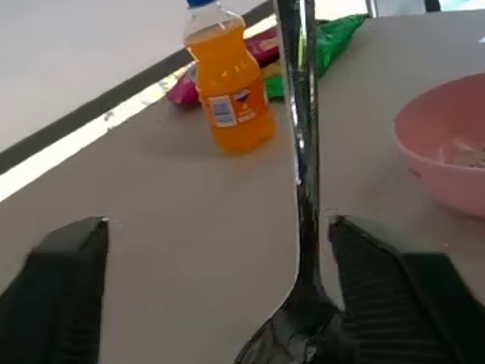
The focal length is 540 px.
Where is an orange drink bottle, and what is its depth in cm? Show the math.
Pixel: (226, 72)
Endpoints: (196, 74), (255, 59)
Apparent size = √((255 − 196)² + (74 − 59)²) = 61 px
Physical size ≈ 5.5 cm
Distance from the camera = focal length × physical size / apparent size = 540 × 5.5 / 61 = 48.7 cm
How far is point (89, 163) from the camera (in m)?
0.616
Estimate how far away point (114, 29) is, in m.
0.824
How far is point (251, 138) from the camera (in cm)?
50.3
